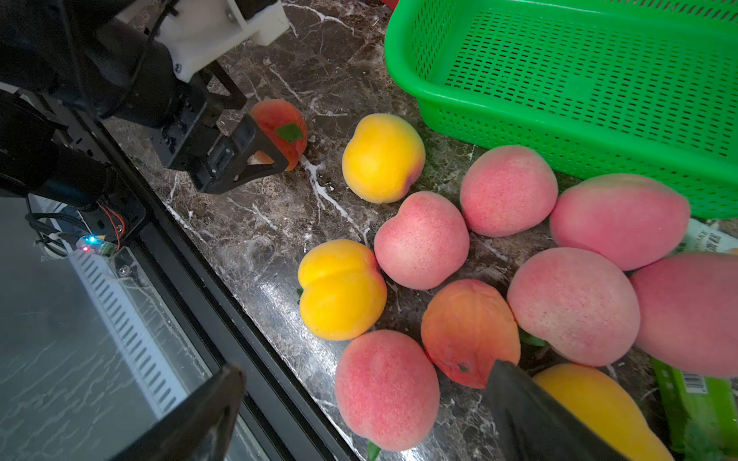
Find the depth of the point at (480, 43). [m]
Roughly 0.318 metres from the viewpoint.
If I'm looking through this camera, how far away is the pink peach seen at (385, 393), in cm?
17.9 centimetres from the camera.
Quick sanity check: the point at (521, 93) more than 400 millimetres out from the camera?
no
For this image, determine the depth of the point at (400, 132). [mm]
Depth: 235 millimetres.
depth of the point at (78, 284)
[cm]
It's roughly 32.9 centimetres from the lens.
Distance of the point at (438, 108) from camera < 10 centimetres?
no
